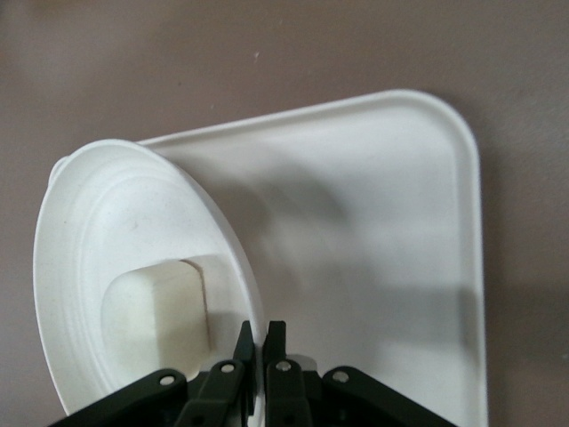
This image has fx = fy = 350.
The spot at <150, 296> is 2.7in above the table.
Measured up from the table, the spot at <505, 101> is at 0.0in.
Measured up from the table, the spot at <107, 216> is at 1.6in.
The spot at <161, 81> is 0.0in above the table.
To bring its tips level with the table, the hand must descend 1.5in.
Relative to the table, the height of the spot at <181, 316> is 2.1in.
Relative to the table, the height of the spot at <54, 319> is 2.3in.
